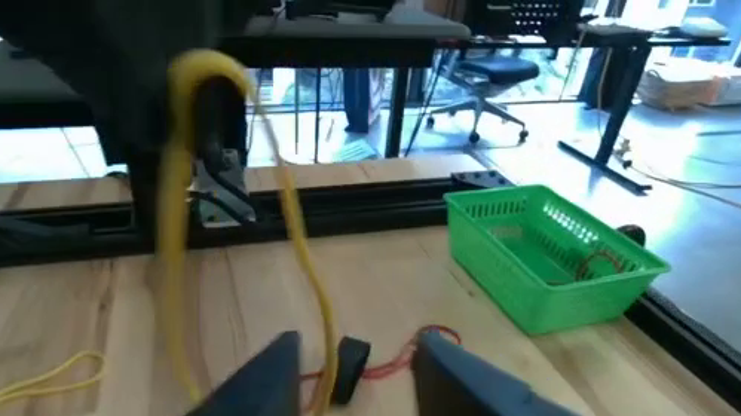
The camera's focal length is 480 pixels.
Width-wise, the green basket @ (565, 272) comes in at 16.9 cm.
